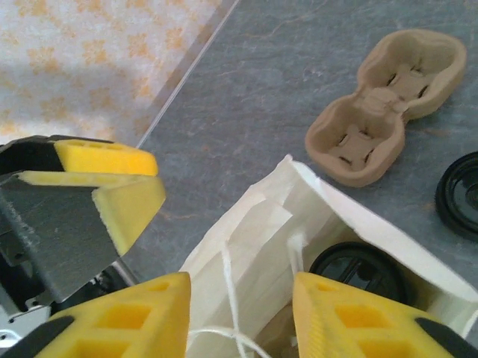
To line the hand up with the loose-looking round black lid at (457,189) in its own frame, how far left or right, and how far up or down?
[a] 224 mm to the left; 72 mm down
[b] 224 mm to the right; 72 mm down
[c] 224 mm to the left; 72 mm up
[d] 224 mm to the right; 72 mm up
b
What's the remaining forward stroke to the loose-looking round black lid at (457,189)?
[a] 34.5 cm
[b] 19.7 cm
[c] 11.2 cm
b
